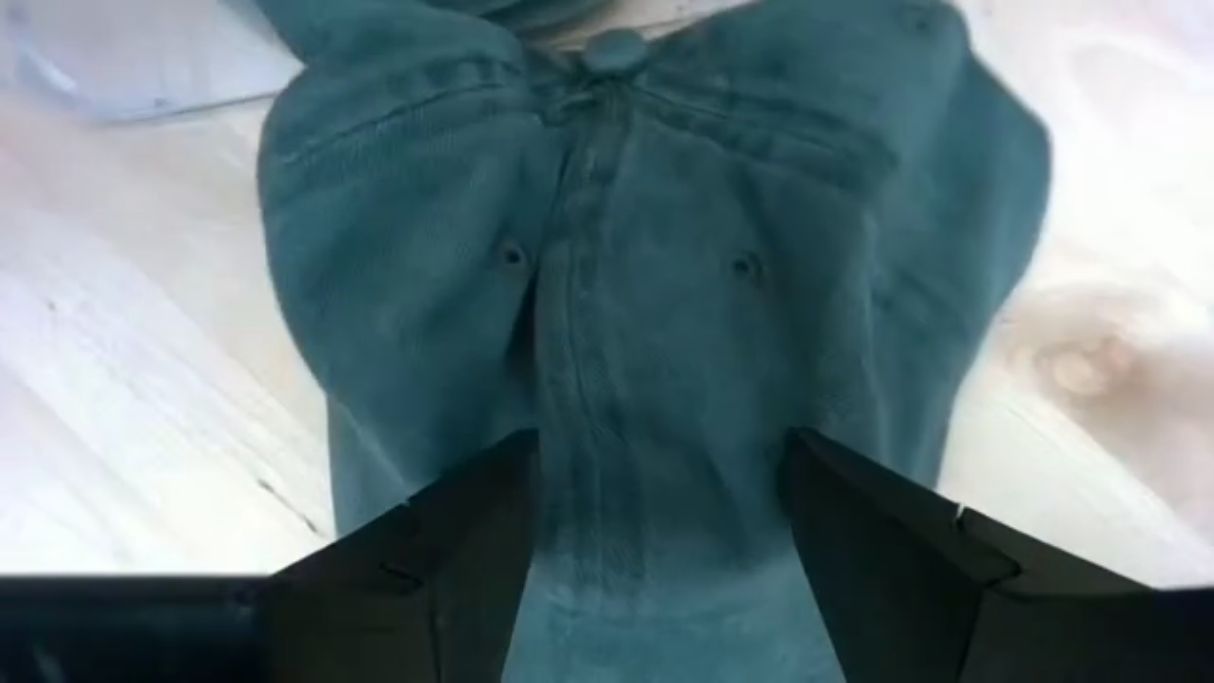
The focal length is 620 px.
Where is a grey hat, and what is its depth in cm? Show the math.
Position in the image: (664, 247)
Edge pixels: (298, 341), (979, 341)
Span in the image = 979 - 298 = 681 px
Real span ≈ 14.7 cm
Distance = focal length · real span / span in the image = 620 · 14.7 / 681 = 13.4 cm
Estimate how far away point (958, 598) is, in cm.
6.1
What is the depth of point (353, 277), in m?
0.119
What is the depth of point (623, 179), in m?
0.125
